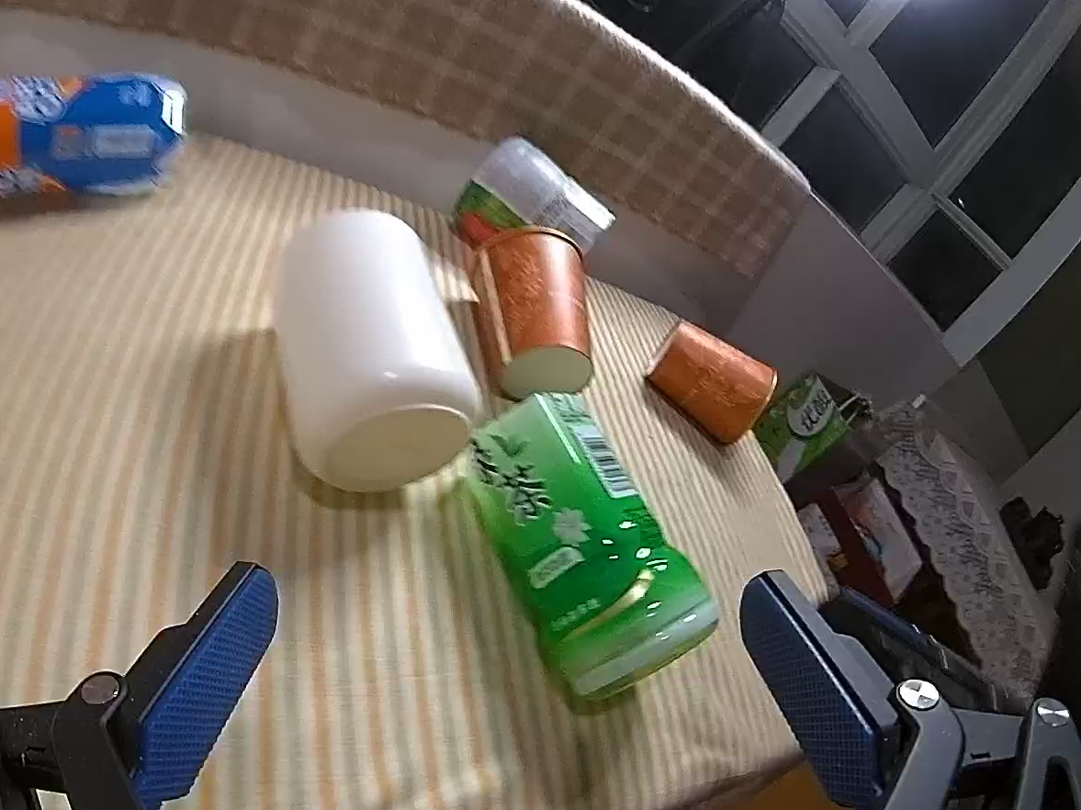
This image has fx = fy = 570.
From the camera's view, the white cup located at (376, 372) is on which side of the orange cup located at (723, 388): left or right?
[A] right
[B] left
[B]
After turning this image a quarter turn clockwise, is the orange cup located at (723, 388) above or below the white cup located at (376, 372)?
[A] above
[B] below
[B]
